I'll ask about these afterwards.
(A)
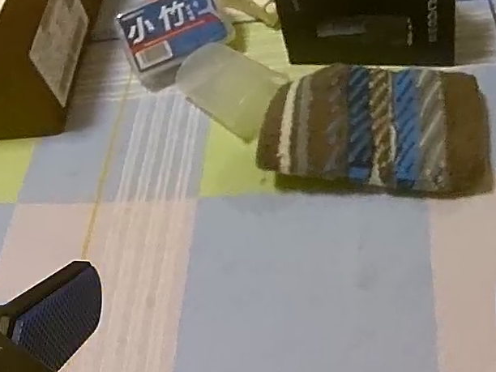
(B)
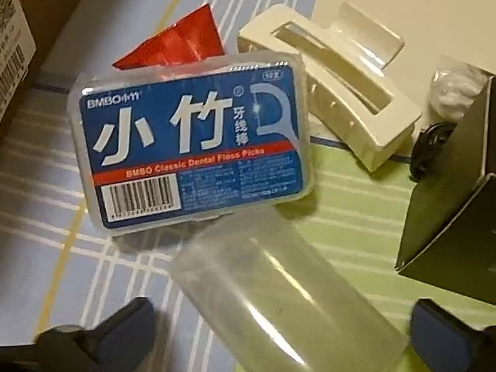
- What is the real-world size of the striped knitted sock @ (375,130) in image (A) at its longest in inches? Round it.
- 6 inches.
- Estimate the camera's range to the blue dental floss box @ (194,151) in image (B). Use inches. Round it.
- 6 inches.
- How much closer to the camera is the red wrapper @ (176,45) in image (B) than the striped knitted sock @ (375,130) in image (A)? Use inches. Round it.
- 8 inches.
